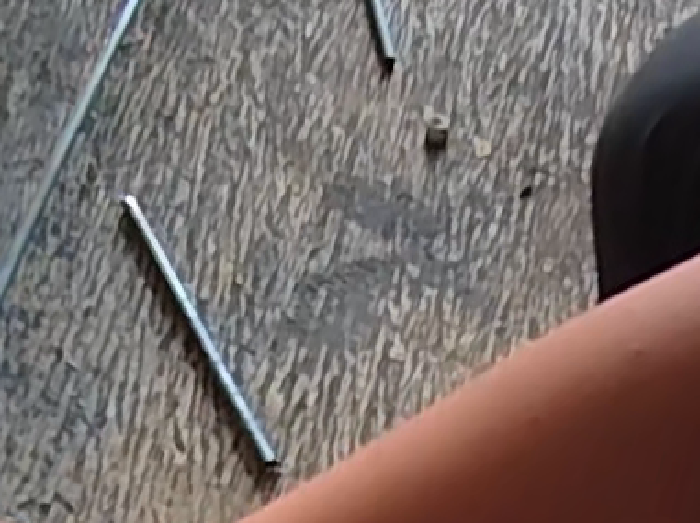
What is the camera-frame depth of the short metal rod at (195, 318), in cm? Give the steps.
Edges: (124, 194), (274, 469)
True size across the line of sight: about 22.8 cm
Size in the image = sqrt((274 - 124)^2 + (469 - 194)^2) = 313 px
Focal length: about 1140 px
Depth = focal length * true size / size in the image = 1140 * 22.8 / 313 = 83.0 cm
